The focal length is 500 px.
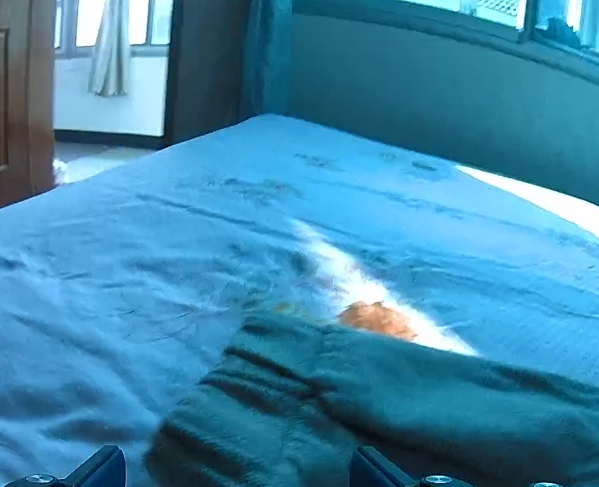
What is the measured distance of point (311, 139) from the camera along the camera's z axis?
109.2 centimetres

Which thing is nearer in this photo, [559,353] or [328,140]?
[559,353]

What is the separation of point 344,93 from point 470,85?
0.441 m

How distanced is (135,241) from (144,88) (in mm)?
3249

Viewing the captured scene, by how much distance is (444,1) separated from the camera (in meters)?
1.775

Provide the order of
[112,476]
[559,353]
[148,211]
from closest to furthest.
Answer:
1. [112,476]
2. [559,353]
3. [148,211]

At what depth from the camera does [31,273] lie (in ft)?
1.115

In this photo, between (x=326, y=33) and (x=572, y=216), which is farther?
(x=326, y=33)

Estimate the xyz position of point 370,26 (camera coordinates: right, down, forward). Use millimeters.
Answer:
(261, -763, 1611)

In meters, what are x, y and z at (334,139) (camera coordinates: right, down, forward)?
(0.086, -0.251, 1.172)

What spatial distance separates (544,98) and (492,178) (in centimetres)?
72.8

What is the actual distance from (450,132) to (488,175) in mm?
537

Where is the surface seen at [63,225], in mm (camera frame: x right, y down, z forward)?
(-219, -23, 429)

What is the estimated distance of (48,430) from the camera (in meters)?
0.200

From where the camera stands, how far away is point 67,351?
26.0cm

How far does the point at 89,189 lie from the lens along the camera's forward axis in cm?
53.7

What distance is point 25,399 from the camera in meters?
0.216

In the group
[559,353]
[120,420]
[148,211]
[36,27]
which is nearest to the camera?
[120,420]

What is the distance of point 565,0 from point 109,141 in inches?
120.38

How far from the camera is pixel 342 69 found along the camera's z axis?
165.2 centimetres

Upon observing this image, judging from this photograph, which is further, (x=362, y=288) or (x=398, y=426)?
(x=362, y=288)

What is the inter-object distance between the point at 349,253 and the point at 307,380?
0.281 metres

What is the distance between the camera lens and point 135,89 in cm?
333.5
